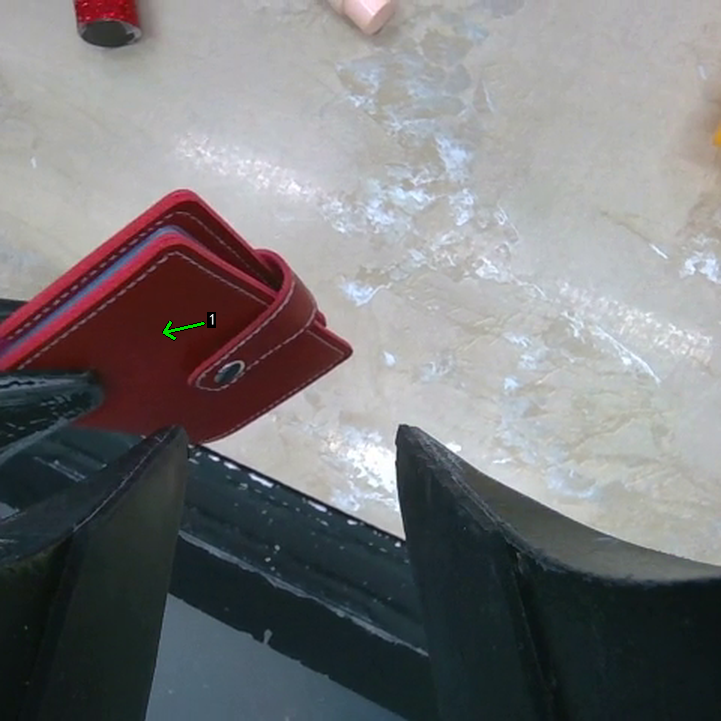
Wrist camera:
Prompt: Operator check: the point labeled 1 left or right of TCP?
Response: Left, that's it.

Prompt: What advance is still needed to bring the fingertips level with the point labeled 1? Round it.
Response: It's 2 centimeters.

